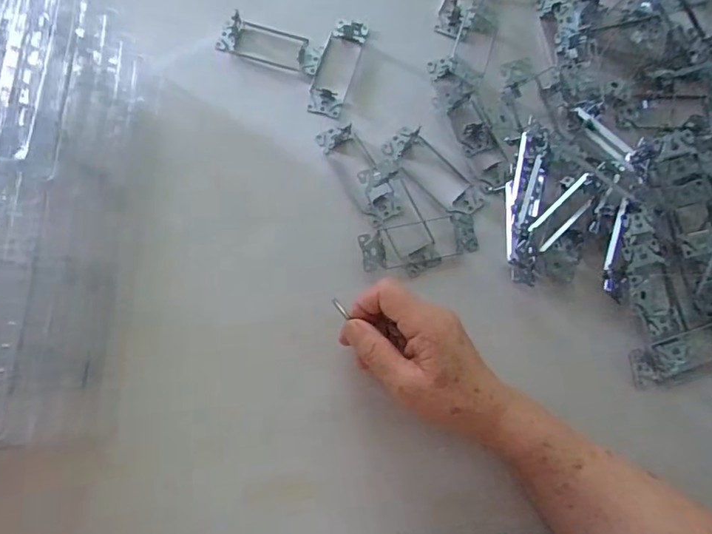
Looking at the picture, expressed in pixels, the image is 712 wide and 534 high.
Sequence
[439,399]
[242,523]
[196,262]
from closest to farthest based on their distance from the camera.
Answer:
[439,399], [242,523], [196,262]

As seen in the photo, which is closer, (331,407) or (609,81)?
(331,407)

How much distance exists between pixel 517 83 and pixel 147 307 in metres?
0.392

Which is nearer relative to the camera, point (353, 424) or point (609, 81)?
point (353, 424)

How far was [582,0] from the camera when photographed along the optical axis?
0.489 meters

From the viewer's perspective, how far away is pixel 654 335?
16.68 inches

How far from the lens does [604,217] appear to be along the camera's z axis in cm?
44.4

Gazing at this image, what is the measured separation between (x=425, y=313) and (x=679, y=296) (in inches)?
9.37

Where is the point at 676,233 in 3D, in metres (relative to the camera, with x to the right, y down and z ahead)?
(0.279, -0.029, 0.440)

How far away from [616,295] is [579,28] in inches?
10.27

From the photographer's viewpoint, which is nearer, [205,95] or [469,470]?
[469,470]

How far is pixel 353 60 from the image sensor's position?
0.488 meters

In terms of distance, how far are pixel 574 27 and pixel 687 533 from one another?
1.431ft

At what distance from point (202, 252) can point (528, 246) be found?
28.6 cm

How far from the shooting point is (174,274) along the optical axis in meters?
0.445

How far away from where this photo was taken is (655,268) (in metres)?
0.430

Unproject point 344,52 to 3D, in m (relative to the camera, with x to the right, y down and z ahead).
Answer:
(-0.011, -0.210, 0.489)

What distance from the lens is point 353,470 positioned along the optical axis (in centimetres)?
41.7

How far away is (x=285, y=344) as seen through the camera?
0.450m

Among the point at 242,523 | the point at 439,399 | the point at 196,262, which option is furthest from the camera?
the point at 196,262

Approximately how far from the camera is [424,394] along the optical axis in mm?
356

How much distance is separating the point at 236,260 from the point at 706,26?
50.9cm

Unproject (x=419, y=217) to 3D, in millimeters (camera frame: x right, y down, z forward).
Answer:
(57, -44, 451)
